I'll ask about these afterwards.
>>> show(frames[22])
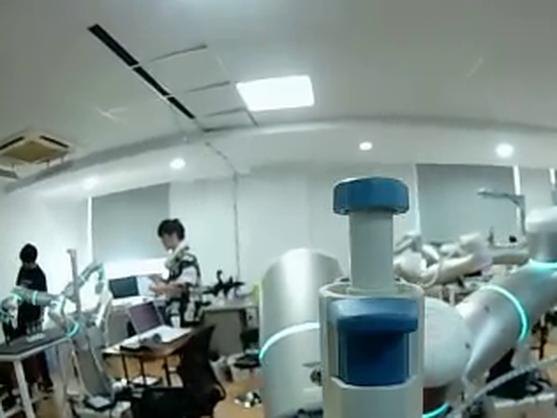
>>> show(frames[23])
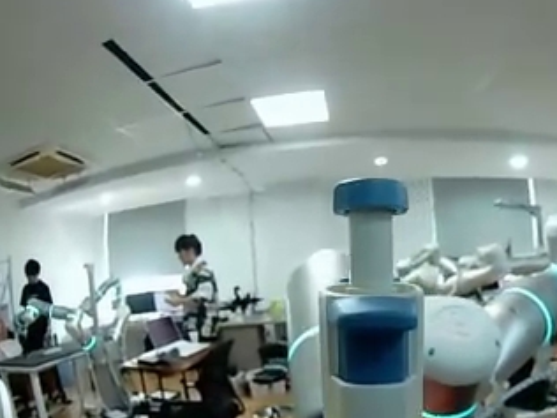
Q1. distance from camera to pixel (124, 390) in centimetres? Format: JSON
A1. {"estimate_cm": 252}

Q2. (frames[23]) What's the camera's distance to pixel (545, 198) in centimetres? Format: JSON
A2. {"estimate_cm": 480}

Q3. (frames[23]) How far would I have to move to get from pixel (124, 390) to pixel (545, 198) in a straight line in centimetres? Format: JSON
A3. {"estimate_cm": 607}

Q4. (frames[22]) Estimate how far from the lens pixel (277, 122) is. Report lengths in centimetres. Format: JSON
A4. {"estimate_cm": 391}

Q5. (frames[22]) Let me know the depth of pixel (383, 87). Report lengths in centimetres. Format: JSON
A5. {"estimate_cm": 305}

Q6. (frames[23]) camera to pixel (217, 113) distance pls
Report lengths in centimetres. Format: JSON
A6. {"estimate_cm": 322}

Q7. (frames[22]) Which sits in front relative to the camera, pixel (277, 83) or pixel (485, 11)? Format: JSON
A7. {"estimate": "pixel (485, 11)"}

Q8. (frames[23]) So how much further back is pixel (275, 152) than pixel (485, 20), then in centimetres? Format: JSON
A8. {"estimate_cm": 226}

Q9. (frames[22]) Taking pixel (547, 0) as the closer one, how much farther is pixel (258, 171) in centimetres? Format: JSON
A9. {"estimate_cm": 399}

